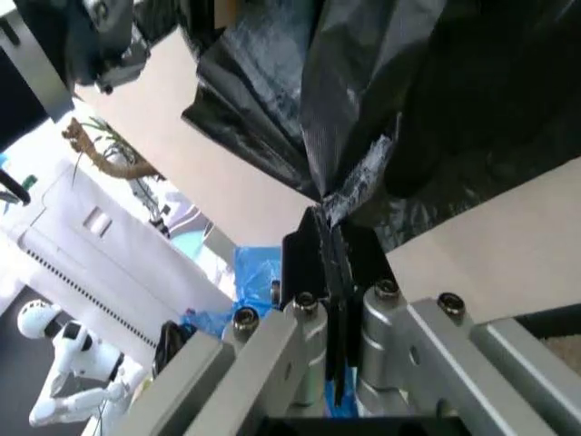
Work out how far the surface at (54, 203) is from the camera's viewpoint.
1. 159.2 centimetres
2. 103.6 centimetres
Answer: 2
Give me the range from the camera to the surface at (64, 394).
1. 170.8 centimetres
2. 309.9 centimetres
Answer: 1
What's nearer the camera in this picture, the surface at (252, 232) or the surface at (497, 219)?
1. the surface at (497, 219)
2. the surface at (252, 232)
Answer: 1
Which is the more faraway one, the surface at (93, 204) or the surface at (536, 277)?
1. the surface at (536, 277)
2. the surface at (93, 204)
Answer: 2
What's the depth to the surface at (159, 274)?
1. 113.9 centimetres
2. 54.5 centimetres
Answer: 1
